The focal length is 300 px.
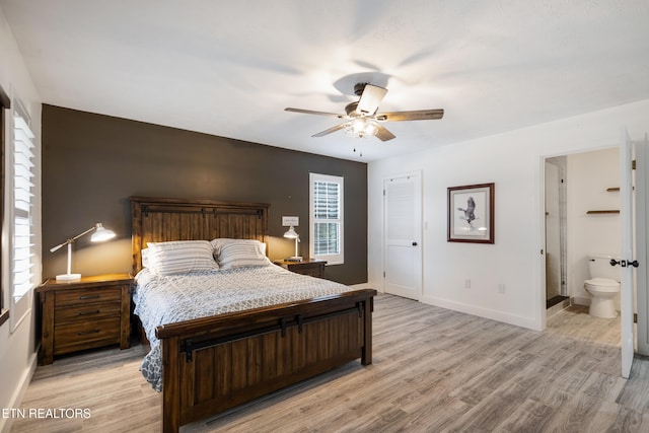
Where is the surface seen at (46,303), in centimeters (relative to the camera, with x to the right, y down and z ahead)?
(-245, 77, 266)

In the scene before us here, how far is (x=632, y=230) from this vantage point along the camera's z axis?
2.79 metres

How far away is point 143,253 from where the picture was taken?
11.2ft

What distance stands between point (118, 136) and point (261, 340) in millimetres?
2897

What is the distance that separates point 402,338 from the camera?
3.33 metres

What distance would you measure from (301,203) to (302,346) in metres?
2.85

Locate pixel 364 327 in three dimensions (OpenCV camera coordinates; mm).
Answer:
(358, 987, 2705)

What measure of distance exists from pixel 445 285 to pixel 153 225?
404cm

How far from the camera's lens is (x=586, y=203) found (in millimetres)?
4555

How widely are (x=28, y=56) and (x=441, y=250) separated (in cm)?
486

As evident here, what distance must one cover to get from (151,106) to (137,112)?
0.28 m

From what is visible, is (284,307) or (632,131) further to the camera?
(632,131)

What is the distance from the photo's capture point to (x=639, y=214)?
292cm

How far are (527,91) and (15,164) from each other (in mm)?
4052

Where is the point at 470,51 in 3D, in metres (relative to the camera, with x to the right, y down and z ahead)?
(0.99, -1.13, 2.06)

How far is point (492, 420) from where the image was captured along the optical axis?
1961 millimetres

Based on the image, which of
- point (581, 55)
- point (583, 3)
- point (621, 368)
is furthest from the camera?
point (621, 368)

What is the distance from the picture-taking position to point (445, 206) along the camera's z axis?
179 inches

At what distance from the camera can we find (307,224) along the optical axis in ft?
16.3

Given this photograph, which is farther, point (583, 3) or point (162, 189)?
point (162, 189)

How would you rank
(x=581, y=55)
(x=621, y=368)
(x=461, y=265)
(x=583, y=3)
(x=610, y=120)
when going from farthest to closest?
1. (x=461, y=265)
2. (x=610, y=120)
3. (x=621, y=368)
4. (x=581, y=55)
5. (x=583, y=3)

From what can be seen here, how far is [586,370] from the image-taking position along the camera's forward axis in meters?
2.60
